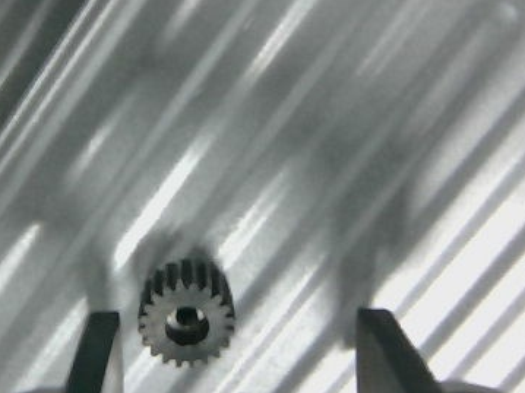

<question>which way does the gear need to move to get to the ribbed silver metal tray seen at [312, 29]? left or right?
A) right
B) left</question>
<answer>A) right</answer>
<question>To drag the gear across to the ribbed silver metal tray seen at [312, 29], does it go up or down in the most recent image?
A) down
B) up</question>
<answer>B) up</answer>
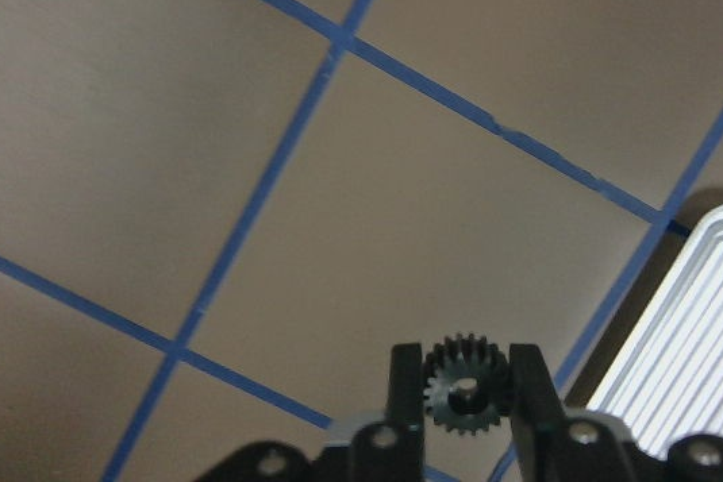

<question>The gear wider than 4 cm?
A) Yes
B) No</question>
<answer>B) No</answer>
